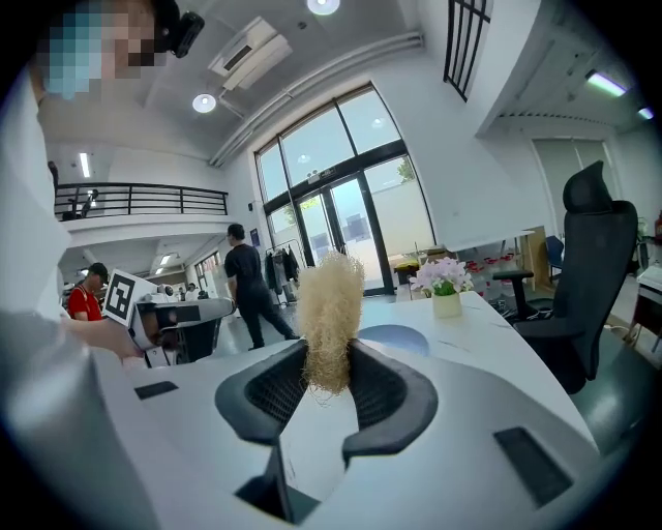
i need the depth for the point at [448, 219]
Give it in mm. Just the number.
2003
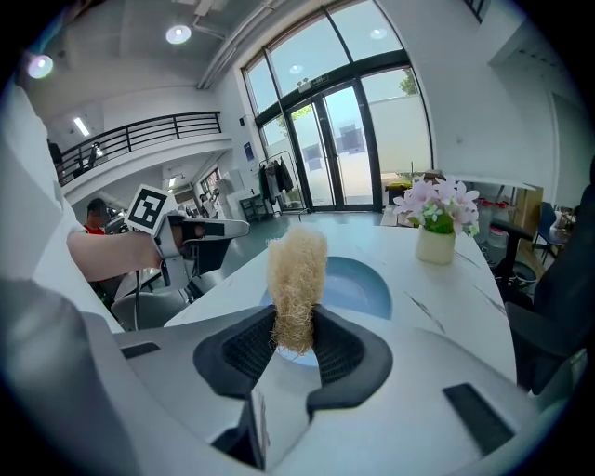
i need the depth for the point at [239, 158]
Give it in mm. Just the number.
3641
